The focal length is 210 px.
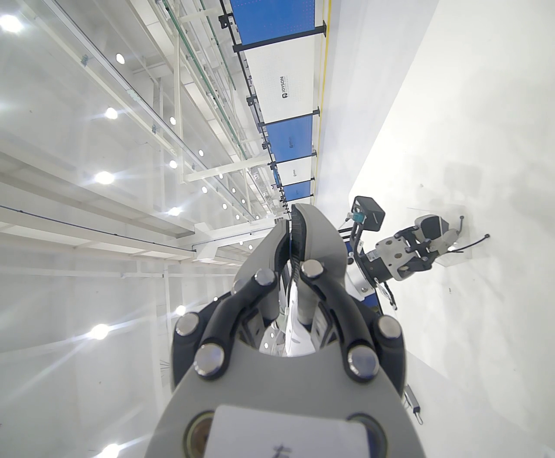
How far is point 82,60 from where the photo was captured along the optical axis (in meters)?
3.275

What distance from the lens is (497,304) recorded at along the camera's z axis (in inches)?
11.23

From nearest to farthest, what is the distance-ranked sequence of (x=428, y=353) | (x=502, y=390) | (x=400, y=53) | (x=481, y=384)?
(x=502, y=390), (x=481, y=384), (x=428, y=353), (x=400, y=53)

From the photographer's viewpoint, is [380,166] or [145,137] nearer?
[380,166]

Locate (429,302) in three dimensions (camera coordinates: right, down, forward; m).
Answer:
(0.321, 0.179, 0.464)

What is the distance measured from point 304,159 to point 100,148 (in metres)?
4.362

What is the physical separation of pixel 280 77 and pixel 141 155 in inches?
143.34

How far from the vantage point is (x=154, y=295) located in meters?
4.258

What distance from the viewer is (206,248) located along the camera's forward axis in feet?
19.040

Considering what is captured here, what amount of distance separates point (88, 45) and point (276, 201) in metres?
5.761

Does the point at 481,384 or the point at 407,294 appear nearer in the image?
the point at 481,384

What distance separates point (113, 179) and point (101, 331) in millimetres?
2850

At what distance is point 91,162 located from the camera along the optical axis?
11.934ft

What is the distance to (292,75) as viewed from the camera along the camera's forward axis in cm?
307.4

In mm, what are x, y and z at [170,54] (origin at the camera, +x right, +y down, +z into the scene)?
(-2928, -4236, 4821)

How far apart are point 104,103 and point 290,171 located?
4343 mm

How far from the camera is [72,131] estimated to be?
11.046 feet

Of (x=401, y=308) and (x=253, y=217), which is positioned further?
(x=253, y=217)

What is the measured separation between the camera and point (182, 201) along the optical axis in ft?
18.000

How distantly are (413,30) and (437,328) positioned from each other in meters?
1.620

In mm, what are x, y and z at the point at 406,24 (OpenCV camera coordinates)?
(737, -1241, 1205)

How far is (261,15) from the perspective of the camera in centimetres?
221.0

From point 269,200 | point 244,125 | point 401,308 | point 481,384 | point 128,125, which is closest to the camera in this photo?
point 481,384
